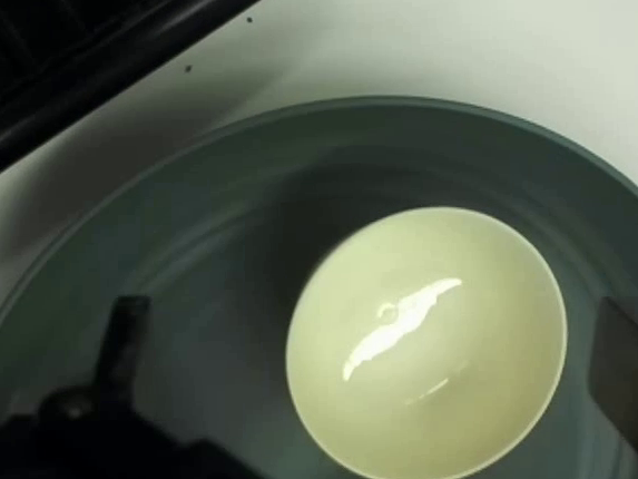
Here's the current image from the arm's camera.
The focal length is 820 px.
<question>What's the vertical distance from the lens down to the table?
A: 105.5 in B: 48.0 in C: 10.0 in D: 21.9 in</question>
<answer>C: 10.0 in</answer>
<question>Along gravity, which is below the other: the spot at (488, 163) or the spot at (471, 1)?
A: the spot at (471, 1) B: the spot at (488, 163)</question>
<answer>A: the spot at (471, 1)</answer>
